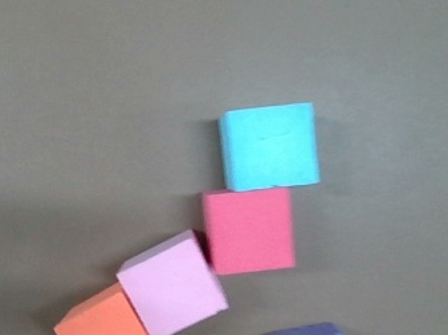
[request] Tell me if the pink cube at (x=250, y=224) would slide into a 40 mm opening without touching the sides.
[reply] Nope.
[request] Looking at the pink block at (x=169, y=282), how wide is it, in millimeters?
[reply] 64 mm.
